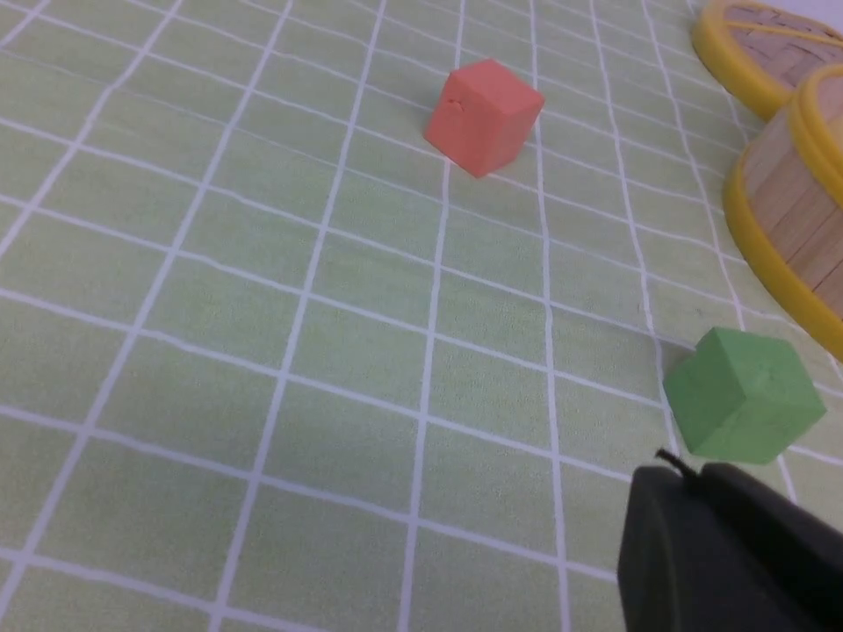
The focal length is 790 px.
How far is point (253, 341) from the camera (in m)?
0.259
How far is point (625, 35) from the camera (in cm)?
55.0
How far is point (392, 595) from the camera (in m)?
0.216
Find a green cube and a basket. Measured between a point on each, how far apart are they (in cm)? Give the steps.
Green cube: pixel (745, 400), depth ≈ 27.1 cm
Basket: pixel (838, 242), depth ≈ 35.5 cm
Difference in the image plane ≈ 10.2 cm
Depth difference = 35.5 - 27.1 = 8.4 cm
Distance = √(difference in the image plane² + depth difference²) = √(10.2² + 8.4²) = 13.2 cm
